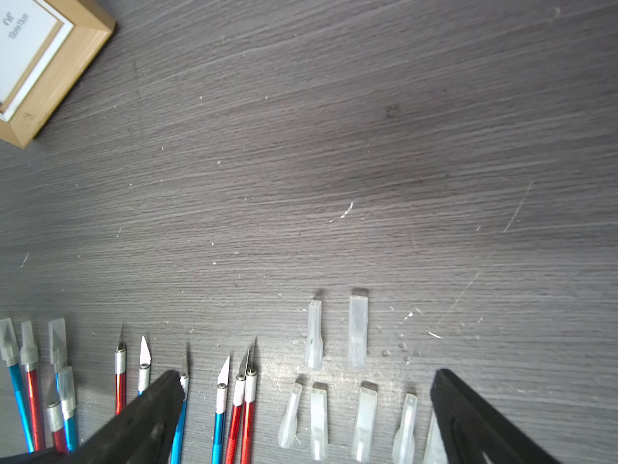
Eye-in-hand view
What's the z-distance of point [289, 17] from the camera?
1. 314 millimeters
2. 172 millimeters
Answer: 2
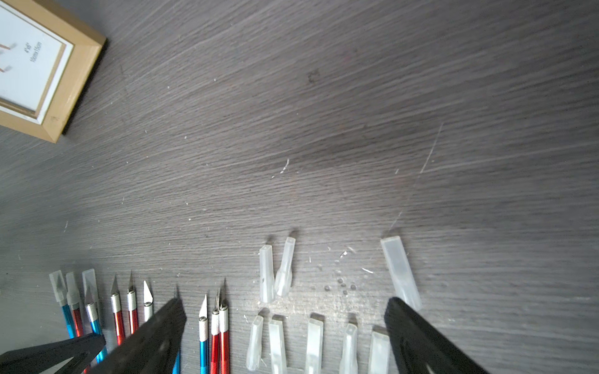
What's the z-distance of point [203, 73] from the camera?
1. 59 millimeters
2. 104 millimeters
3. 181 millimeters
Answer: 3
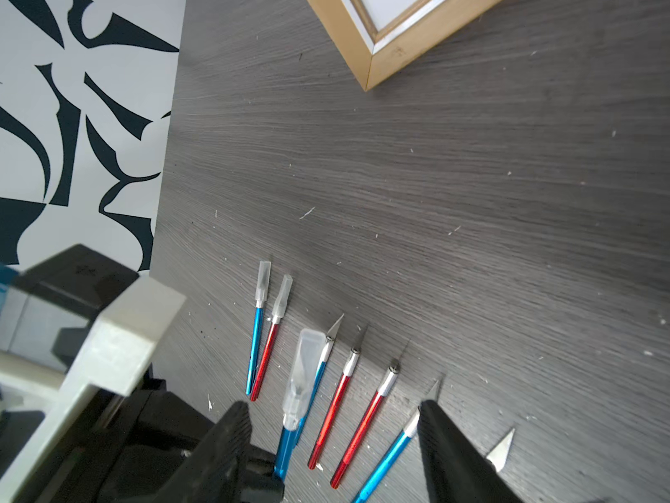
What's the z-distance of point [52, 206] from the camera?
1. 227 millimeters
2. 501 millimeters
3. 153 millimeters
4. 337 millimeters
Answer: 2
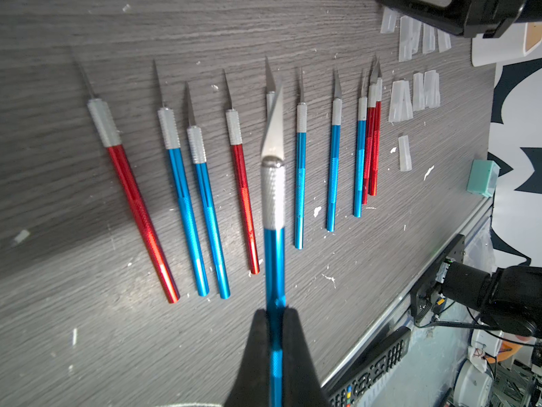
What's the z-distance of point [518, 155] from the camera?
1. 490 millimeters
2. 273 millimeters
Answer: 1
